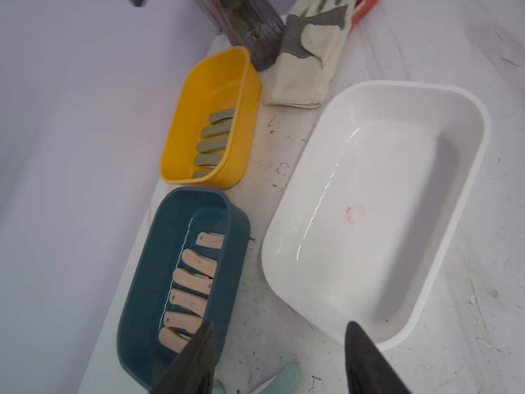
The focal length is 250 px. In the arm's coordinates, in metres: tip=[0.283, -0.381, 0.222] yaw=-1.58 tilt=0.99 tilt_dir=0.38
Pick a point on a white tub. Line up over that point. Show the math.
White tub: pixel (364, 221)
Spot straight below the gripper: (381, 320)
Error right in the image ≈ -0.002 m
Error up in the image ≈ 0.102 m
Image right, in the arm's axes = (cos(yaw), sin(yaw)) = (cos(-1.58), sin(-1.58)) = (-0.009, -1.000)
Image up, in the arm's axes = (-sin(yaw), cos(yaw)) = (1.000, -0.009)
Move = error right × image right + error up × image up = -0.002 × (-0.009, -1.000) + 0.102 × (1.000, -0.009) = (0.102, 0.001) m
Target = tip + move = (0.283, -0.381) + (0.102, 0.001) = (0.385, -0.380) m
Length of the move = √(0.102² + 0.001²) = 0.102 m
Lined up before the move (within 0.02 m)? 0.102 ≥ 0.02, so no
